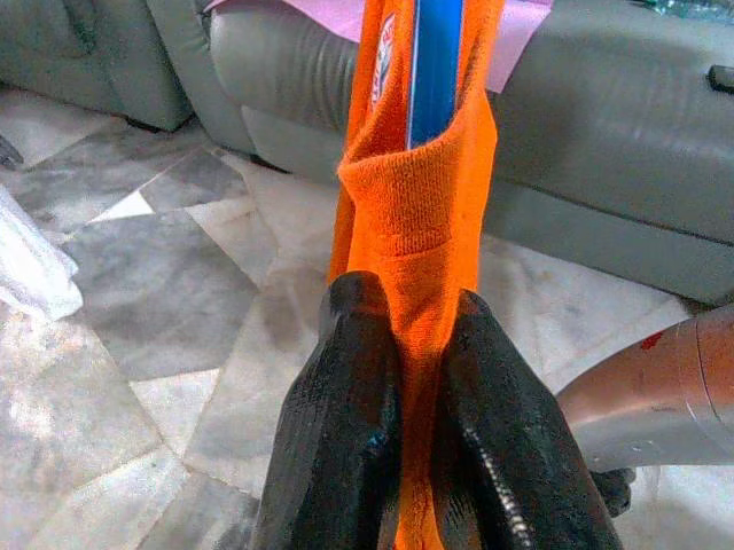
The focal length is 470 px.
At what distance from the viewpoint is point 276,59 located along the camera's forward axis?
2.767 ft

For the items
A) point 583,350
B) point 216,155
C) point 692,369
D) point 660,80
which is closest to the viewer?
point 692,369

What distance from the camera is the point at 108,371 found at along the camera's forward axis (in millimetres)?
854

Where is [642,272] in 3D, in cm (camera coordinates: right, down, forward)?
(56.8, -0.3, 94.3)

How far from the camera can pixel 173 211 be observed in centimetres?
111.3

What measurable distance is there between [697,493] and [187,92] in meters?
1.311

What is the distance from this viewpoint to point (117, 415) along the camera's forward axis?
805 mm

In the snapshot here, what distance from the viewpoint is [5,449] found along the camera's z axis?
30.19 inches

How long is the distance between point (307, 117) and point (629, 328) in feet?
2.552

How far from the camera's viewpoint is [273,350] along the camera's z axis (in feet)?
2.914

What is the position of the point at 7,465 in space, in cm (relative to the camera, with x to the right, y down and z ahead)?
(-58.8, 31.5, 75.2)

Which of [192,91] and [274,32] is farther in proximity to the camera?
[192,91]

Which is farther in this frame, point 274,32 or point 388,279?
point 274,32

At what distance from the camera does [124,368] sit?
860mm

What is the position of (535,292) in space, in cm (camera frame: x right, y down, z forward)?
(35.6, 4.1, 97.9)

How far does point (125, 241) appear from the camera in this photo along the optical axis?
105.1 centimetres

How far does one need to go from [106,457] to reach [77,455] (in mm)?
49

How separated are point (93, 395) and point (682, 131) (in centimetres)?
107.1

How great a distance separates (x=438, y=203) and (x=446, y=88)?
0.066 feet

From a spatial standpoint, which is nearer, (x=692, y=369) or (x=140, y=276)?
(x=692, y=369)

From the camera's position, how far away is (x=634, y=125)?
703mm

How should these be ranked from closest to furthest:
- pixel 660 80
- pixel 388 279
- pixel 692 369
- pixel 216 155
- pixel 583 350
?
pixel 388 279 < pixel 692 369 < pixel 660 80 < pixel 583 350 < pixel 216 155

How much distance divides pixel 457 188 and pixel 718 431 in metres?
0.313
